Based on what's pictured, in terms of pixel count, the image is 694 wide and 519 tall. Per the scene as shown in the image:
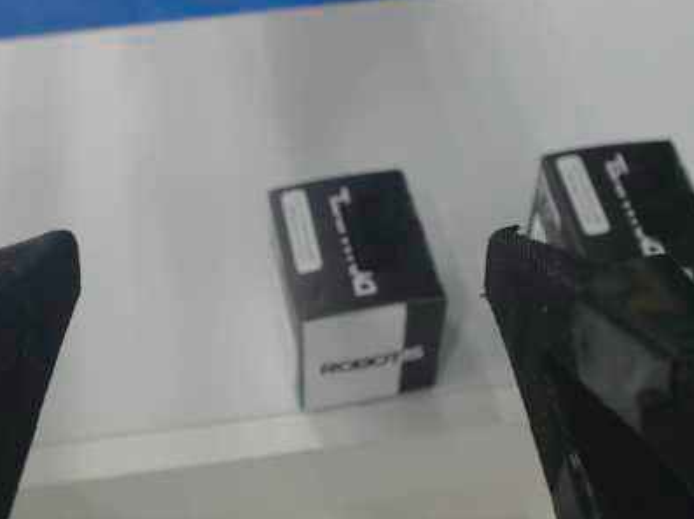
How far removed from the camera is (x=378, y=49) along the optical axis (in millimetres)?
513

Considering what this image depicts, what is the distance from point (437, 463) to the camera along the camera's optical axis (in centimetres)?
41.1

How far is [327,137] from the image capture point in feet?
1.573

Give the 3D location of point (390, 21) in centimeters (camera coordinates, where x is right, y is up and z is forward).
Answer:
(2.0, 11.0, 52.6)

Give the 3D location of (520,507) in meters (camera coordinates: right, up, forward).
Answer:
(0.067, -0.096, 0.450)

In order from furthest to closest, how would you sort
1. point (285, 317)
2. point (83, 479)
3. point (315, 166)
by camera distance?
point (315, 166), point (285, 317), point (83, 479)

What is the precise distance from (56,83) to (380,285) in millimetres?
212

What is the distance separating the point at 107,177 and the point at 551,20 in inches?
8.57

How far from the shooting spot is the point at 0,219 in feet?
1.471

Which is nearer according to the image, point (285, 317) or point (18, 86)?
point (285, 317)

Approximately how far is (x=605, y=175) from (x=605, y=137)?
0.302ft

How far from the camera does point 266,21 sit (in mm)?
524

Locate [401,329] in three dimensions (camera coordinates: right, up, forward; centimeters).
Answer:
(1.7, -2.3, 37.0)

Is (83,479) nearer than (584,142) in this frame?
Yes

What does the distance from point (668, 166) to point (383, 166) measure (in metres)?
0.118

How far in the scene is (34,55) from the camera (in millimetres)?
509

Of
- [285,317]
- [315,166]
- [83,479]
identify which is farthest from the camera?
[315,166]

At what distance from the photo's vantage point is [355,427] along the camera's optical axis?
395 millimetres

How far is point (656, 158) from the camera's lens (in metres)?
0.403

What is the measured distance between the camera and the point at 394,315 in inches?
14.31

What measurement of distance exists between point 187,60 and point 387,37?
0.091 m

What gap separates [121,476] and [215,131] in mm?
163

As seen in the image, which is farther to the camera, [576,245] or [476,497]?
[476,497]
